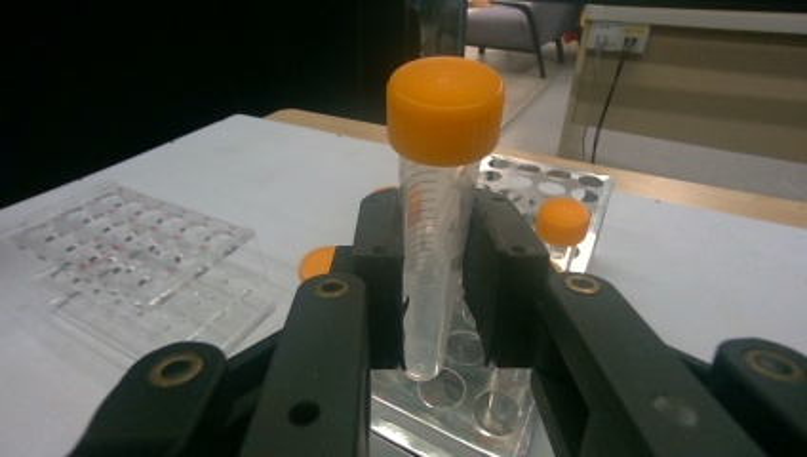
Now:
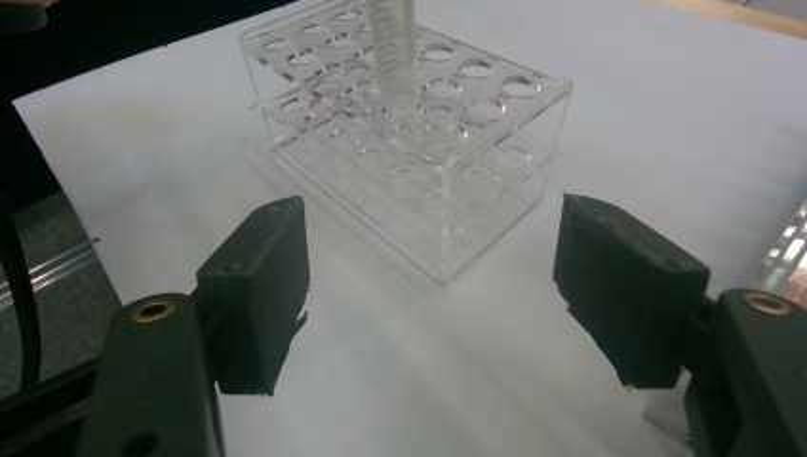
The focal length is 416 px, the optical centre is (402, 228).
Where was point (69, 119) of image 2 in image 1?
out of view
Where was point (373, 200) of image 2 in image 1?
[139, 335]
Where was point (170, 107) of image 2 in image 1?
out of view
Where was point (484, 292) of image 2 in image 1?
hidden
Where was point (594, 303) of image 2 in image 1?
on the gripper
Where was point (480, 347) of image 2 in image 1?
hidden
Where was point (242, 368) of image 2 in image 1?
on the gripper
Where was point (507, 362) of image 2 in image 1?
hidden
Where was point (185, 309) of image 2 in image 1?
on the gripper
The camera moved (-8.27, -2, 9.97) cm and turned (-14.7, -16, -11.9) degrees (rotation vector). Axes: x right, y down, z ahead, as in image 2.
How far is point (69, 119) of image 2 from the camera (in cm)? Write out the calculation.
Match in image 1: out of view, so can't triangulate
Depth by eye ≈ 31.1 cm
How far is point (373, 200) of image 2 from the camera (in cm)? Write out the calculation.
Match in image 1: (139, 335)
Lens distortion: small
Without the rotation = (139, 335) rotated by (14.7, 16, 11.9) degrees = (279, 183)
Parallax in x = 279 - 373 = -94 px
Pixels from centre = 279 - 402 = -123 px
Depth = (focal length · move right - pixels from centre · move ahead) / parallax = (416 · (-8.27) - (-123) · 9.97) / (-94) = (-3440.32 - (-1226.31)) / (-94) = -2214.01 / (-94) = 23.6 cm
